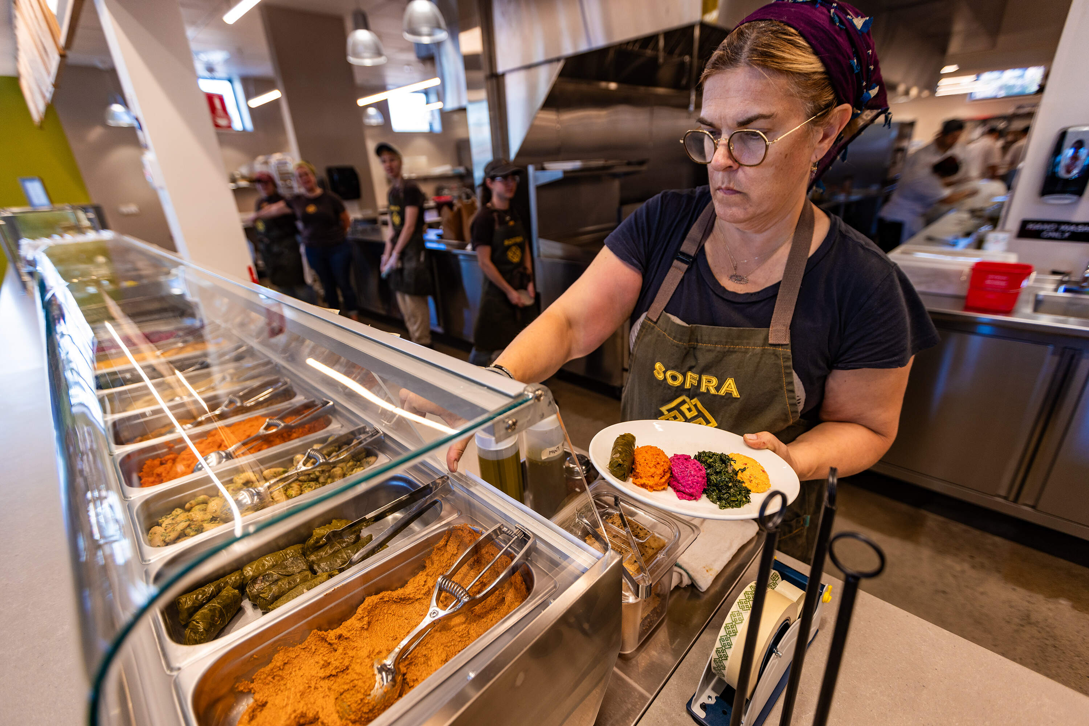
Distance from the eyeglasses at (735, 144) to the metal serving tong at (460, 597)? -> Roughly 23.3 inches.
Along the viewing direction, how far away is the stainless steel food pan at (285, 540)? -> 25.2 inches or so.
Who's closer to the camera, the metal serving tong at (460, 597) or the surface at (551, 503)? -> the metal serving tong at (460, 597)
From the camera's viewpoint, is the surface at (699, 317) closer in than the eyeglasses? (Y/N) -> N
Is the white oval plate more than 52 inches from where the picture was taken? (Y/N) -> N
